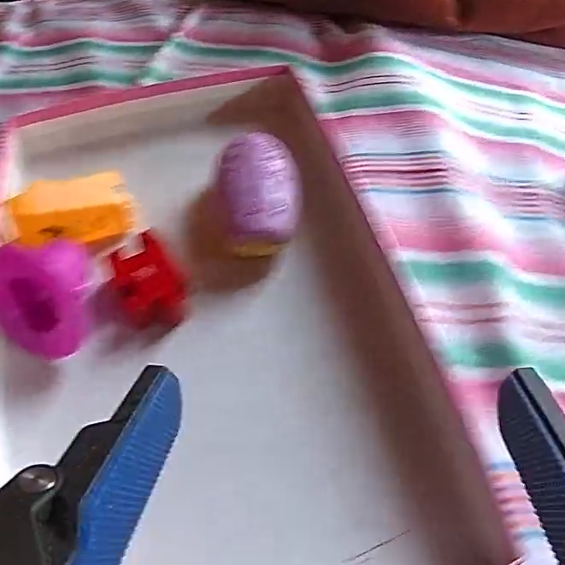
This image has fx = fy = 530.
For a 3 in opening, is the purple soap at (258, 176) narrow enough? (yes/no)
yes
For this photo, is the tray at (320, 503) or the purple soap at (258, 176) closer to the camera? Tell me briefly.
the tray
